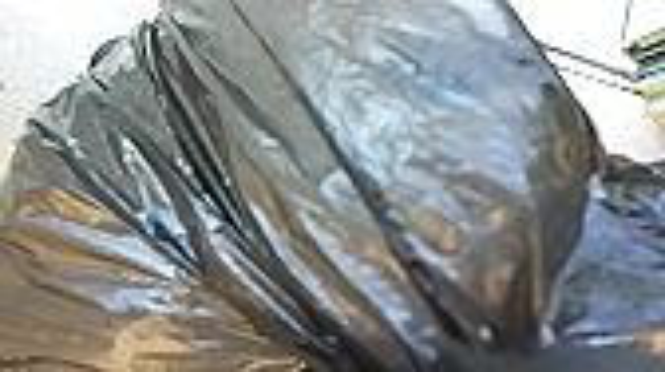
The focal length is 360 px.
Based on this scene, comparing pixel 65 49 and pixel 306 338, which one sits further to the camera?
pixel 65 49

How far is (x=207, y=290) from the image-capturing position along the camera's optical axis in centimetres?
13.4

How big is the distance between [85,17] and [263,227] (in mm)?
807

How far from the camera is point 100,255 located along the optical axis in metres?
0.137

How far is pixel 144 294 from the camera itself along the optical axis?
0.437 feet

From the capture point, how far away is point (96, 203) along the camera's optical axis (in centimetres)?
14.0

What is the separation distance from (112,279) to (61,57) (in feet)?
2.441

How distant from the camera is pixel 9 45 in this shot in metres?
0.656

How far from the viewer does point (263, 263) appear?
5.19 inches

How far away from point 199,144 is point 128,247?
0.048m

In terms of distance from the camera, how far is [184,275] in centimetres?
13.5

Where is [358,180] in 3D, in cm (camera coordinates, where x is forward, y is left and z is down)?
(13.1, -0.9, -0.2)

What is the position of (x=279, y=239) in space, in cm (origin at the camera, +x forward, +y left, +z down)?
(13.1, 1.9, 1.9)

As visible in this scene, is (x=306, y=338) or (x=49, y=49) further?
(x=49, y=49)

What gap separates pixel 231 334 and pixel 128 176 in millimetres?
74

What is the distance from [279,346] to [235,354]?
0.052ft

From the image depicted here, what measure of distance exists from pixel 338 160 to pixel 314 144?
0.011 metres

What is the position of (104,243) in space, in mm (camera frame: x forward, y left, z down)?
(137, 87, 22)

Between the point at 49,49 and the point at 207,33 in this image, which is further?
the point at 49,49

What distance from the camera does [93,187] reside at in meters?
0.142

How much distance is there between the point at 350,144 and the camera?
133mm
